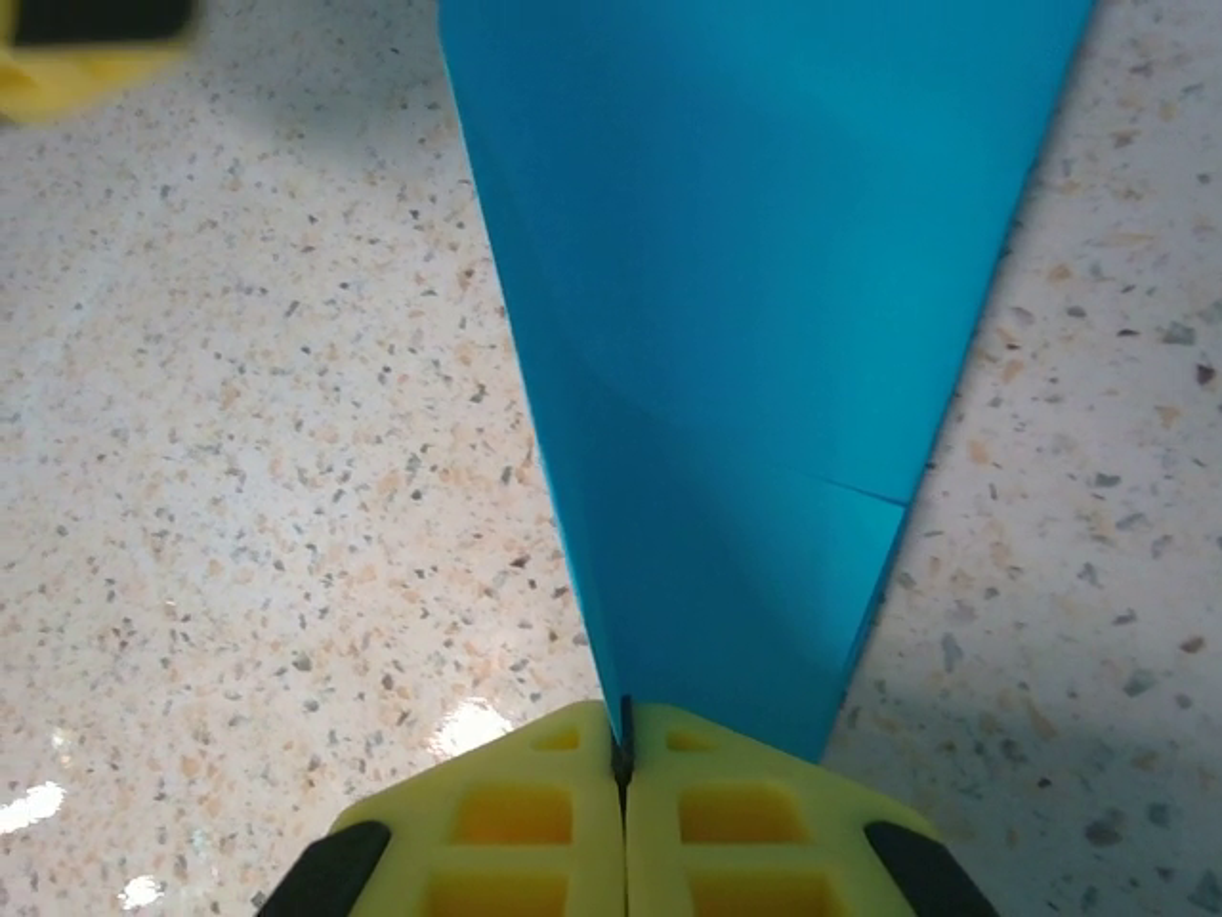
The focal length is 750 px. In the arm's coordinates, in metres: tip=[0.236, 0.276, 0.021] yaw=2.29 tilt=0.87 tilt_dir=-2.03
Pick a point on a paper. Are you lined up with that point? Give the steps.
Paper: at (764, 287)
Where the gripper would land if lowered vertically: (663, 740)
Error right in the image ≈ 0.021 m
Error up in the image ≈ 0.064 m
Image right, in the arm's axes = (cos(yaw), sin(yaw)) = (cos(2.29), sin(2.29)) = (-0.659, 0.752)
Image up, in the arm's axes = (-sin(yaw), cos(yaw)) = (-0.752, -0.659)
Move = error right · image right + error up · image up = 0.021 · (-0.659, 0.752) + 0.064 · (-0.752, -0.659) = (-0.062, -0.026) m
Target = tip + move = (0.236, 0.276) + (-0.062, -0.026) = (0.174, 0.250) m
Length of the move = √((-0.062)² + (-0.026)²) = 0.067 m
Lined up (within 0.02 m)? 0.067 ≥ 0.02, so no
